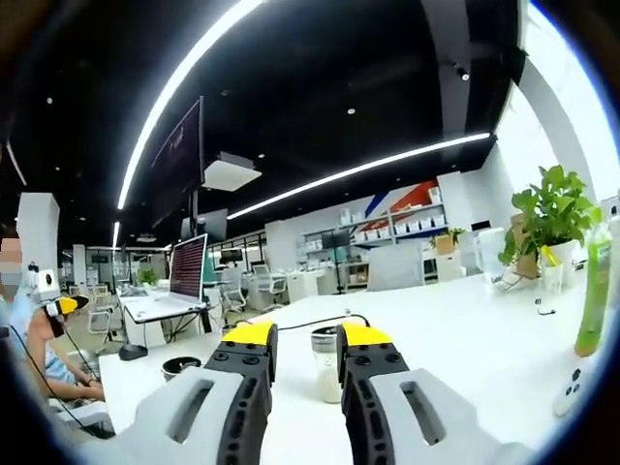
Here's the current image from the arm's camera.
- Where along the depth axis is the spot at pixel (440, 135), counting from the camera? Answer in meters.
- 2.94 m
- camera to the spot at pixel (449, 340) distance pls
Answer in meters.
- 0.31 m
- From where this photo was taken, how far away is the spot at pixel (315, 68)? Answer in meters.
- 1.68 m
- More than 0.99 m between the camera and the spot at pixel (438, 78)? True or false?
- true
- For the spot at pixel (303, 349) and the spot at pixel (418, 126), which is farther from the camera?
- the spot at pixel (418, 126)
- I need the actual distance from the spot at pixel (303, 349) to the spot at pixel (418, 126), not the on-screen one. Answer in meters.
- 3.60 m
